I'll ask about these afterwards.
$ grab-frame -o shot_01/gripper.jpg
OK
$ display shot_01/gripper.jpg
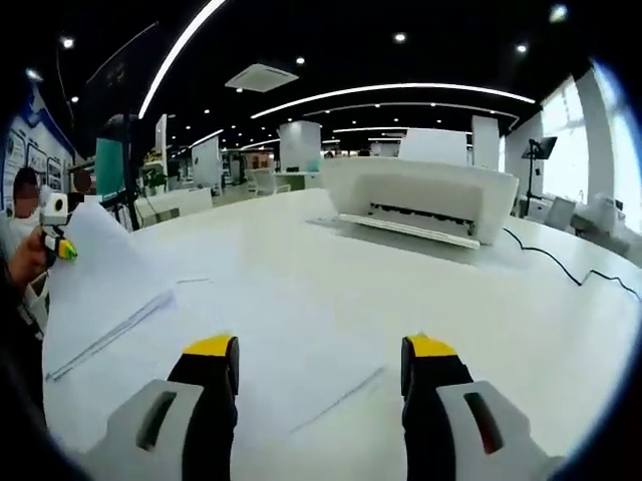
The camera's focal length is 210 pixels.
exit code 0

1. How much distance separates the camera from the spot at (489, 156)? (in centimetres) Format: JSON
{"result_cm": 360.1}
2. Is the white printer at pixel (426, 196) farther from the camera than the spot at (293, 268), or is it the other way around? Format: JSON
{"result": "white printer at pixel (426, 196)"}
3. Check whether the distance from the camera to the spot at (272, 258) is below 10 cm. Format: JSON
{"result": false}
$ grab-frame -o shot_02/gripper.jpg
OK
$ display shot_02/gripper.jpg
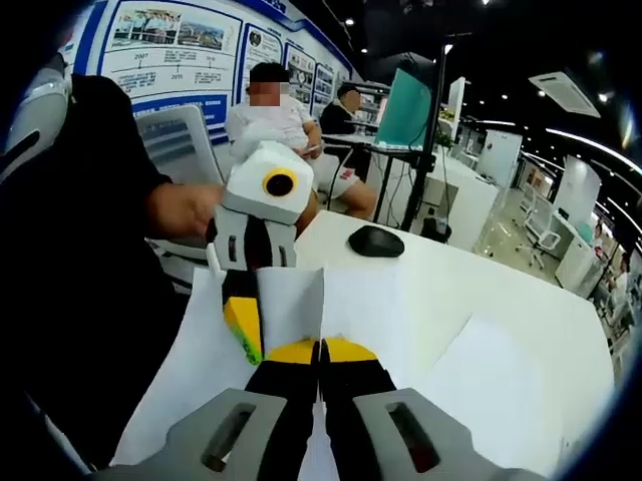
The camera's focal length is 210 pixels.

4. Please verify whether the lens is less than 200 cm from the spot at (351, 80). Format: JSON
{"result": false}
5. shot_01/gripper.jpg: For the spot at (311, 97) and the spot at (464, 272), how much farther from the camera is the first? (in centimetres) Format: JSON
{"result_cm": 360.0}
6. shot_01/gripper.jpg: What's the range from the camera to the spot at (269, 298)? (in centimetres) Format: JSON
{"result_cm": 21.1}
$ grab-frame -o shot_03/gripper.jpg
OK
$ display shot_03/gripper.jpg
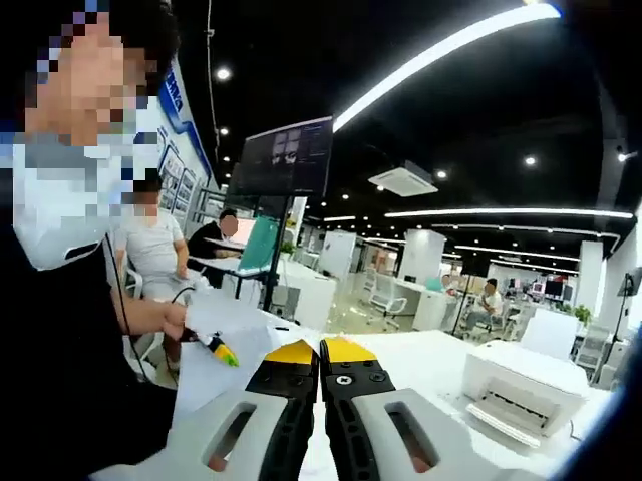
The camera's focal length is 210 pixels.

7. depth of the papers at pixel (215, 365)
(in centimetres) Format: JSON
{"result_cm": 31.9}
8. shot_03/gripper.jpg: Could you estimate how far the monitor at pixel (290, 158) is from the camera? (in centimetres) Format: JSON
{"result_cm": 87.0}
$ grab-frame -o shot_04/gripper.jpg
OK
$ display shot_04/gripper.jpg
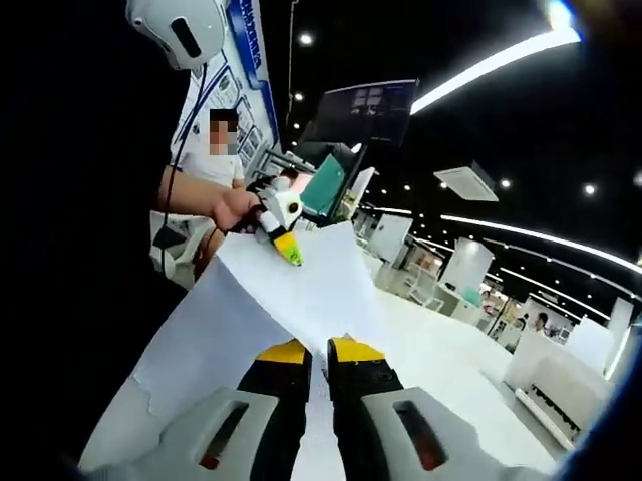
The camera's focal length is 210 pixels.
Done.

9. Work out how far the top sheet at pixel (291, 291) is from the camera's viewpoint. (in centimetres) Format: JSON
{"result_cm": 26.1}
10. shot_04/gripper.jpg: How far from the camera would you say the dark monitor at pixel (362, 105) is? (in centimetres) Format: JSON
{"result_cm": 82.0}
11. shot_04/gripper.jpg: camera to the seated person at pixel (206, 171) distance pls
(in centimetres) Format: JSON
{"result_cm": 110.3}
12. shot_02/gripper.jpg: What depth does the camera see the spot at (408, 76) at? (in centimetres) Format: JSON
{"result_cm": 42.4}
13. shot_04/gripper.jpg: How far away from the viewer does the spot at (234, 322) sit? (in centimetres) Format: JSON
{"result_cm": 20.0}
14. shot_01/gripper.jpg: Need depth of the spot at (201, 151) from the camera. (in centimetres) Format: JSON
{"result_cm": 234.3}
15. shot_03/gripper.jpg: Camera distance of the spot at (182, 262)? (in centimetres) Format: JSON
{"result_cm": 121.1}
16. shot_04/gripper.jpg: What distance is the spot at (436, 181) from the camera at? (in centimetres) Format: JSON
{"result_cm": 393.3}
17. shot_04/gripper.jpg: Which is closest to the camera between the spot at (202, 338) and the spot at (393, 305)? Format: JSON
{"result": "spot at (202, 338)"}
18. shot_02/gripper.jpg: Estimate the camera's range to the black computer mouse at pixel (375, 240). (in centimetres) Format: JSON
{"result_cm": 34.7}
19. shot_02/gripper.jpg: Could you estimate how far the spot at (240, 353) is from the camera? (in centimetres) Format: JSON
{"result_cm": 17.8}
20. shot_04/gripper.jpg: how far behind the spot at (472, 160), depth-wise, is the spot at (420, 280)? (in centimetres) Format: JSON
{"result_cm": 92.1}
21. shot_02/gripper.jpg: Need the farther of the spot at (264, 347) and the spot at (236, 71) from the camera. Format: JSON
{"result": "spot at (236, 71)"}
